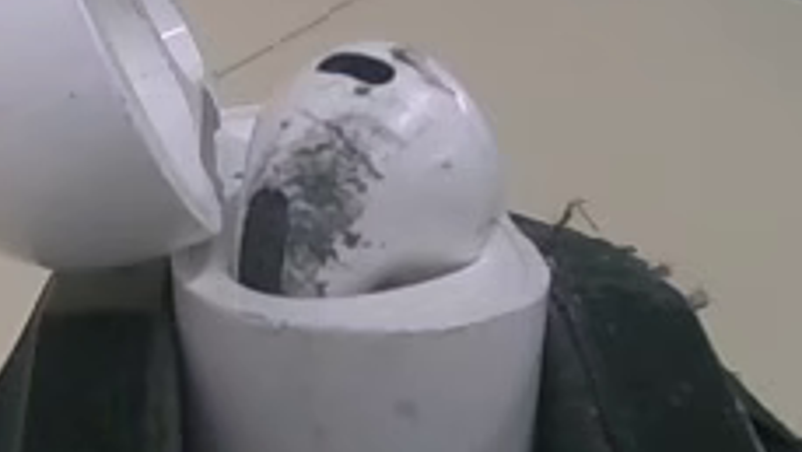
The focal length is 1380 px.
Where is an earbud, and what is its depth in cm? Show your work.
Pixel: (376, 180)
Endpoints: (246, 169), (499, 169)
Apparent size = 499 - 246 = 253 px
Physical size: about 1.4 cm
Distance = focal length * physical size / apparent size = 1380 * 1.4 / 253 = 7.6 cm
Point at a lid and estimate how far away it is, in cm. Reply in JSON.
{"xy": [57, 117], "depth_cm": 7.0}
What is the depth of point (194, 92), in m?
0.075
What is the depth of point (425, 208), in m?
0.072
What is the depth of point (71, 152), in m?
0.070
